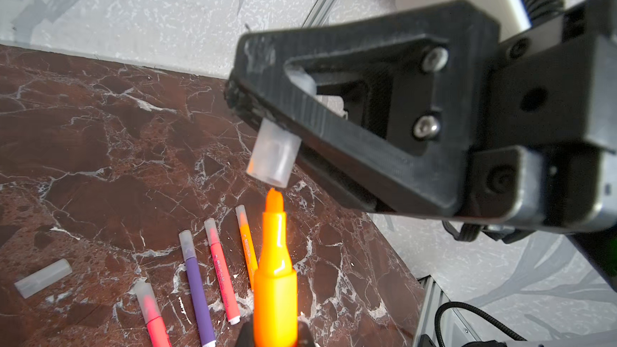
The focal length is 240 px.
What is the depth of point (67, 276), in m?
0.233
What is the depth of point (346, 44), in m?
0.076
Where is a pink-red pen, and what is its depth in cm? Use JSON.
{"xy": [159, 334], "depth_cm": 23.9}
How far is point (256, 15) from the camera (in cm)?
58.6
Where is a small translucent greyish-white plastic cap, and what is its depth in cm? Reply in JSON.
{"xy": [50, 274], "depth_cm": 21.8}
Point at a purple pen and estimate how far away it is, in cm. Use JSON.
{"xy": [206, 333], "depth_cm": 26.5}
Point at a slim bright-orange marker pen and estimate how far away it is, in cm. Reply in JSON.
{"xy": [275, 318], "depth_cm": 6.9}
